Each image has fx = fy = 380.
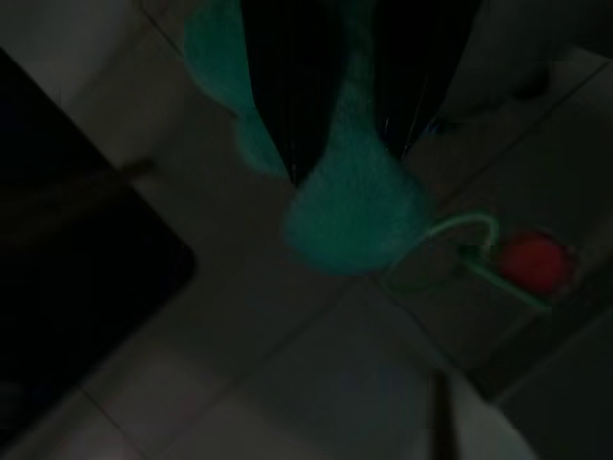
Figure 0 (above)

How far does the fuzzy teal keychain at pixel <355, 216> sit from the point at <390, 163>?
1.3 centimeters

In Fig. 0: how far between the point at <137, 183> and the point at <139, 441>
56.0 centimeters

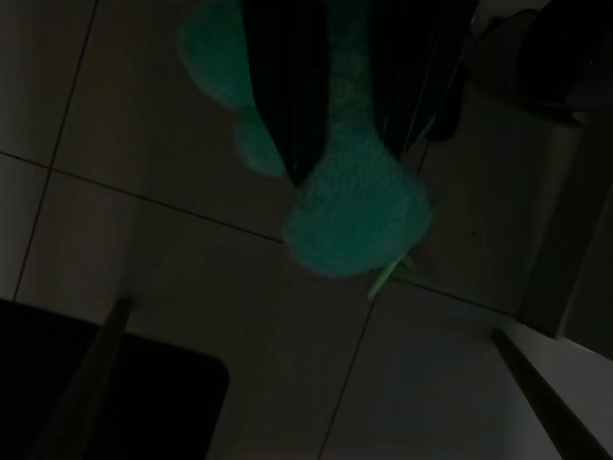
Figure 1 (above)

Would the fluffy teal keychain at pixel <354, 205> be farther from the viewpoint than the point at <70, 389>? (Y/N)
N

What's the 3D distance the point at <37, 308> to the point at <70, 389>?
35.3 centimeters

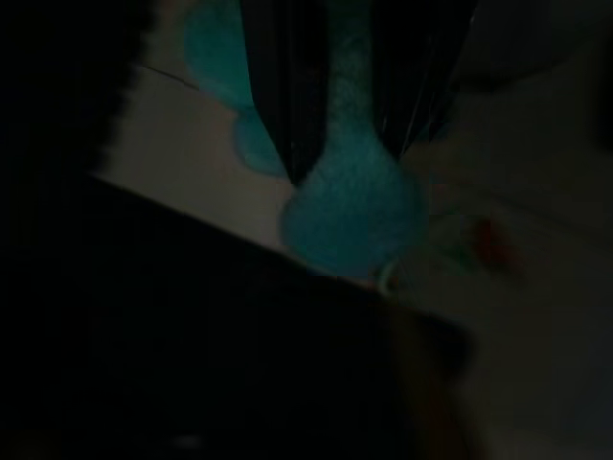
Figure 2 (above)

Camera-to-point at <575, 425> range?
72.9 centimeters

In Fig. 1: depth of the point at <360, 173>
7.9 centimeters

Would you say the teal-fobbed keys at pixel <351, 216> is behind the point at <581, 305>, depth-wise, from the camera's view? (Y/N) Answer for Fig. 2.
N

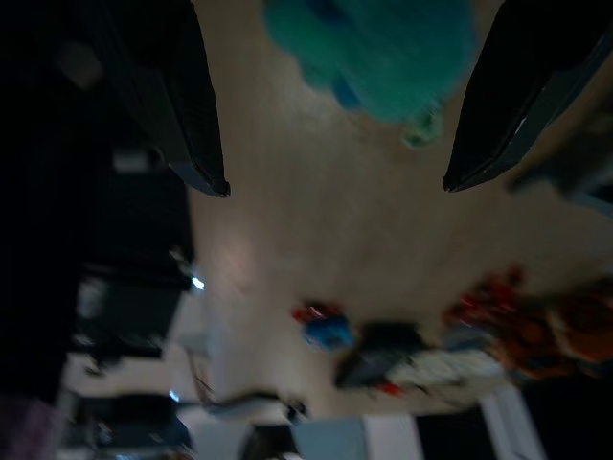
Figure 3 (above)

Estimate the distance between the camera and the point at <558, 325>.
47.6 centimeters

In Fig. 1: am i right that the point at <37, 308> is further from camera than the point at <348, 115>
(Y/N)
Y

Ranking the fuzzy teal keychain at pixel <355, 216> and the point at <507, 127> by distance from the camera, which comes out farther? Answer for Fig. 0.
The point at <507, 127>

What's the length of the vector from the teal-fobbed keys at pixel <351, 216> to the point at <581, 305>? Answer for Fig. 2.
85.3 centimeters

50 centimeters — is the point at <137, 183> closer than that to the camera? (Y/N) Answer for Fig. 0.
N

